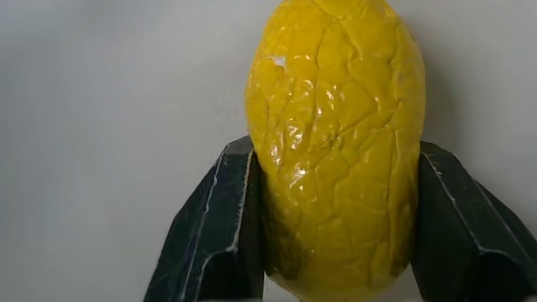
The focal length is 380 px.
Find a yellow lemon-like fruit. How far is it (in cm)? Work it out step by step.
Position in the image: (335, 89)
Opposite edges: (254, 146), (419, 146)
Apparent size = 419 - 254 = 165 px
Physical size ≈ 3.3 cm
Distance = focal length × physical size / apparent size = 380 × 3.3 / 165 = 7.6 cm
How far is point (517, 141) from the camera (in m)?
0.10
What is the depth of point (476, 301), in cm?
6.2
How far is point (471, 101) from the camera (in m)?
0.10
